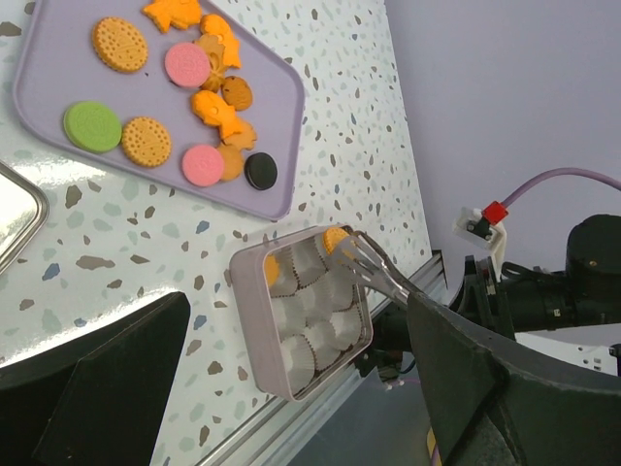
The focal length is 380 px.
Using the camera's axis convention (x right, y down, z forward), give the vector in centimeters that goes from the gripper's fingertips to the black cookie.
(-6.2, -10.6, 31.7)
